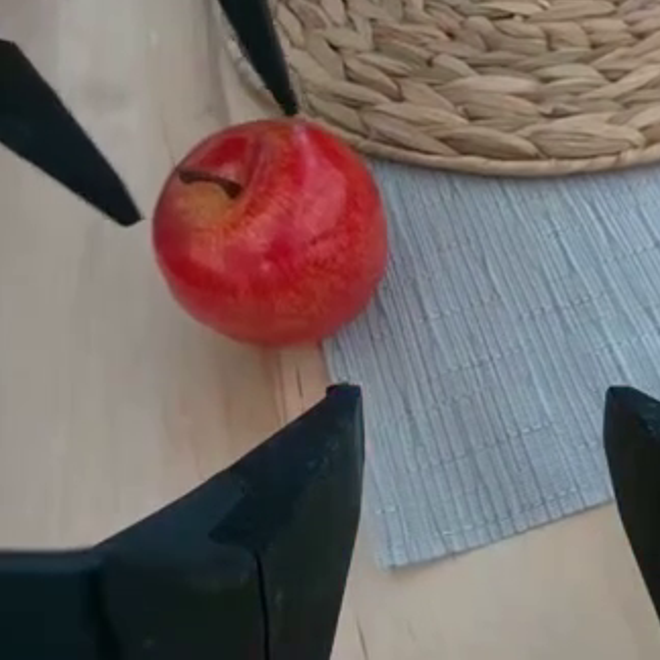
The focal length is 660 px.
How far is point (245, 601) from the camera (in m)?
0.055
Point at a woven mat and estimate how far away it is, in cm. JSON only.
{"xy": [579, 29], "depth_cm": 31.7}
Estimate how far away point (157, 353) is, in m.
0.267
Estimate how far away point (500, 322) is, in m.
0.255
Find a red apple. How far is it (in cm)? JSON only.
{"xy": [269, 233], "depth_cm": 20.4}
